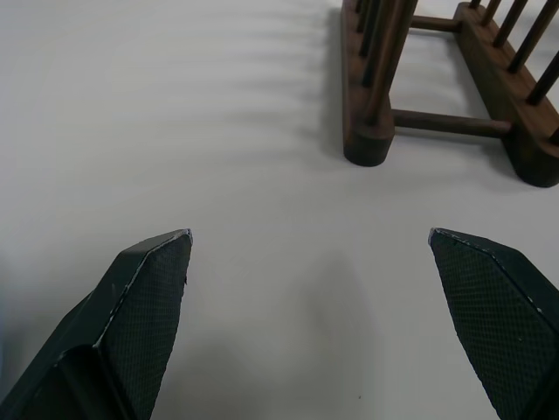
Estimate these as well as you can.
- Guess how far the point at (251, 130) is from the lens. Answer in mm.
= 189
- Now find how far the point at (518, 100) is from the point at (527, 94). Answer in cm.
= 1.1
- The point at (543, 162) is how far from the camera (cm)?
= 16.6
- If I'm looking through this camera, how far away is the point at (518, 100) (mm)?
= 195
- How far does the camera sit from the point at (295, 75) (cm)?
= 23.3
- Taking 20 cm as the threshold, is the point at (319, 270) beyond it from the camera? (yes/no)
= No
